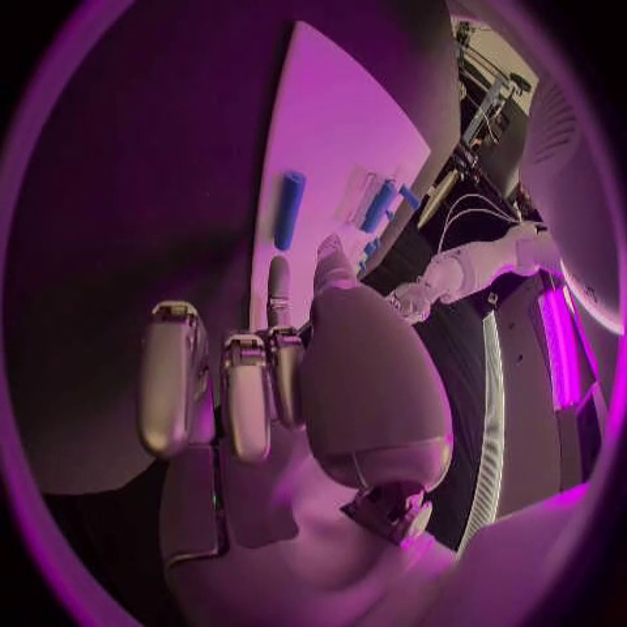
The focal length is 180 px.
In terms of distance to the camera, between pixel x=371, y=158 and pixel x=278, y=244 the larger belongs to pixel x=371, y=158.
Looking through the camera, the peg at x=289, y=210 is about 10.8 cm away.
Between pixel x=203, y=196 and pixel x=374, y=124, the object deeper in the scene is pixel x=374, y=124.
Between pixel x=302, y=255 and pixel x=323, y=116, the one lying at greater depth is pixel x=302, y=255.
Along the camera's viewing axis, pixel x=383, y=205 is 19.0 cm out.
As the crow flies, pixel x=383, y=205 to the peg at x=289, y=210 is 14.3 cm.
